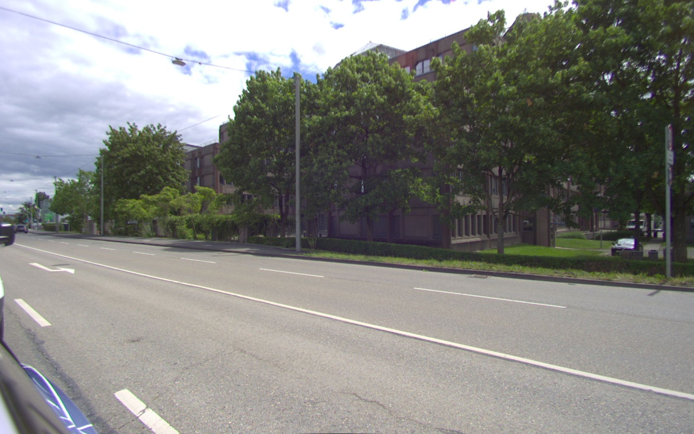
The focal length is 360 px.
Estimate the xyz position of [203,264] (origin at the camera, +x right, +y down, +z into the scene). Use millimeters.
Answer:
(-5461, 1876, 14262)

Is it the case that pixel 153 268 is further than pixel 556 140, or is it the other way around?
pixel 556 140

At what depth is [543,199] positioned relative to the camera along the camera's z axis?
15.6 metres

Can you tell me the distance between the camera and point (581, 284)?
883cm

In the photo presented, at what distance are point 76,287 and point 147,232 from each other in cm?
3245

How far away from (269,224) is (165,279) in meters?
20.3

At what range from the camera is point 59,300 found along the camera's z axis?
23.6ft

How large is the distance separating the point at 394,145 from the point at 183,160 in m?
40.5

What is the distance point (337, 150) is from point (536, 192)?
10.2 meters

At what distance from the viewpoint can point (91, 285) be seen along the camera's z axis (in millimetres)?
9018

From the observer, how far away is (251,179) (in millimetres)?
23222

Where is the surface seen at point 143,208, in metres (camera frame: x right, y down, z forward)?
(-22.91, -0.76, 41.62)

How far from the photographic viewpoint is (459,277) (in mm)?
10114

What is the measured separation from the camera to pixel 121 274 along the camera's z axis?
11.1 meters

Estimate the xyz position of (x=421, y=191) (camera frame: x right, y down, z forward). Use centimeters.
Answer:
(493, -148, 2217)

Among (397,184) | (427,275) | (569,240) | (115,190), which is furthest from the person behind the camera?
(115,190)

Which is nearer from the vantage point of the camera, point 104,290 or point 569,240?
point 104,290

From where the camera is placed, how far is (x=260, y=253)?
18.8 metres

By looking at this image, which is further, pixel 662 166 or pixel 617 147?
pixel 617 147

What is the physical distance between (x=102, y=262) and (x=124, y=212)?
29196 millimetres

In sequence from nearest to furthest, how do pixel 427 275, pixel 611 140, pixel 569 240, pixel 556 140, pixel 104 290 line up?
pixel 104 290 < pixel 427 275 < pixel 556 140 < pixel 611 140 < pixel 569 240

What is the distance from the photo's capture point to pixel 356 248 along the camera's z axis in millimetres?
21688

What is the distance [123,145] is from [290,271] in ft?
143
